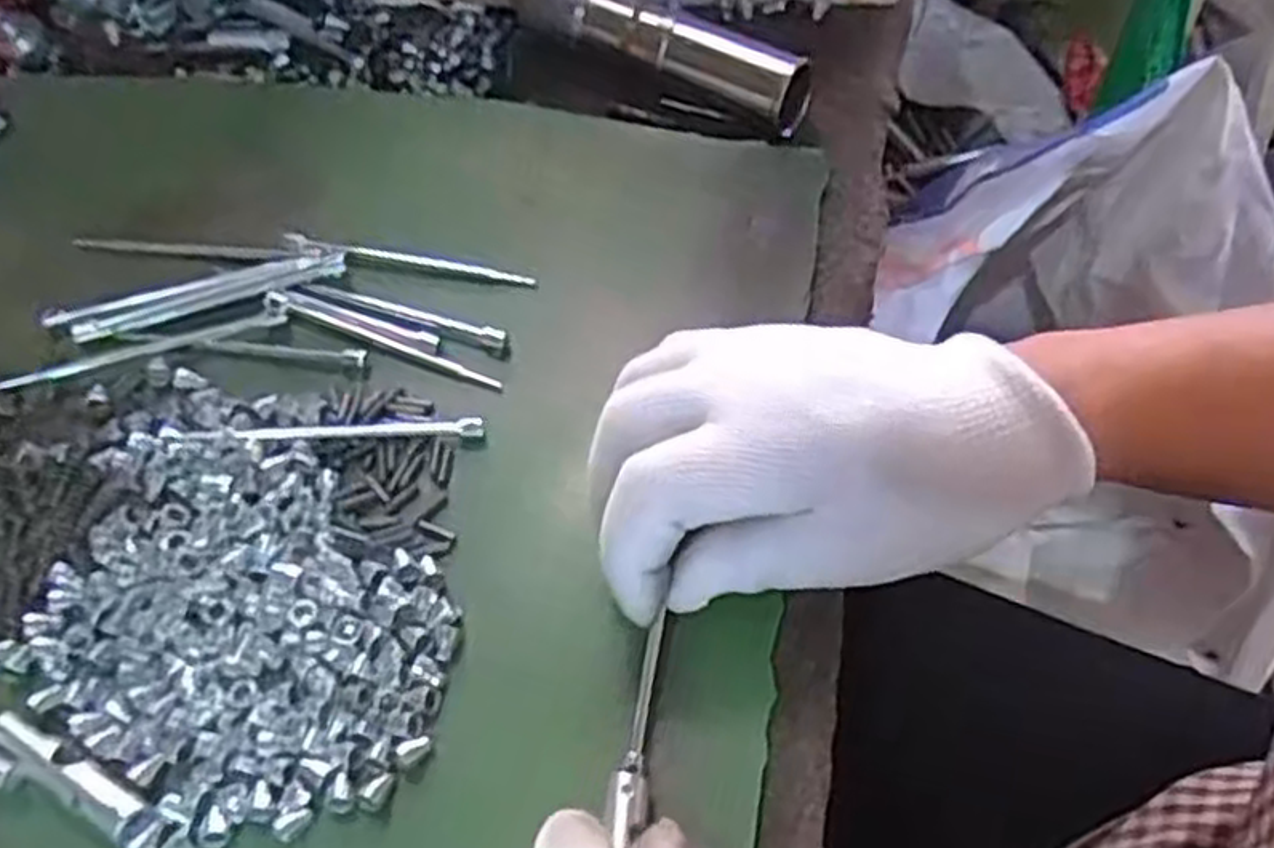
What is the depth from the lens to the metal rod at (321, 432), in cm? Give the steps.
Opposite edges: (160, 430), (486, 430)
True size across the line of sight ≈ 10.3 cm
Size in pixels = 486 - 160 = 326 px
Focal length ≈ 1080 px
Distance from the camera = focal length * true size / size in pixels = 1080 * 10.3 / 326 = 34.1 cm
